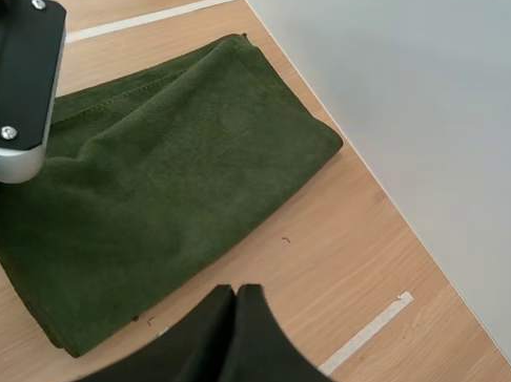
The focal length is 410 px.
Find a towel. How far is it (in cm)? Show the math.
Location: (156, 188)
Edges: (7, 275), (277, 74)
Apparent size = √((277 - 7)² + (275 - 74)²) = 337 px
Real size ≈ 35.5 cm
Distance from the camera = focal length × real size / apparent size = 410 × 35.5 / 337 = 43.2 cm
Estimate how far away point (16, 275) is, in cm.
33.5
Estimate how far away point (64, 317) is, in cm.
32.9
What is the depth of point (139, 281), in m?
0.36
